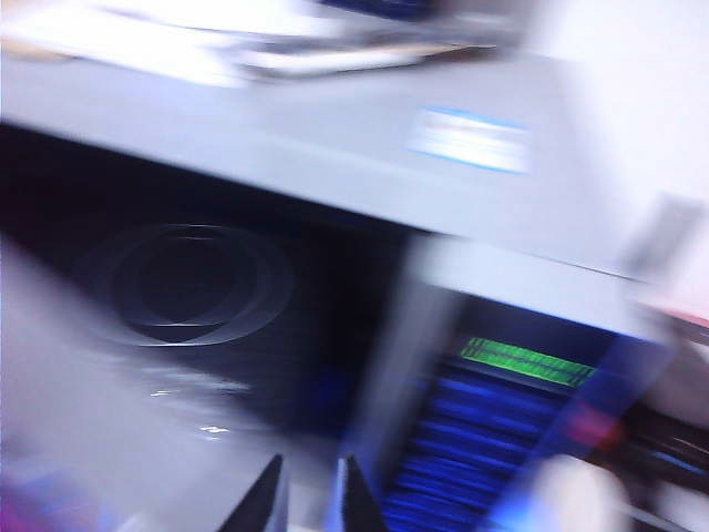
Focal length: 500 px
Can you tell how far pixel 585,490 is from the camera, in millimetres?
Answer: 347mm.
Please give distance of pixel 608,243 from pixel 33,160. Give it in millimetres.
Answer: 254mm.
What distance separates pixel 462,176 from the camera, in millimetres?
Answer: 238mm.
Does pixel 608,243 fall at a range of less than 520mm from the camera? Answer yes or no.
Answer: Yes.
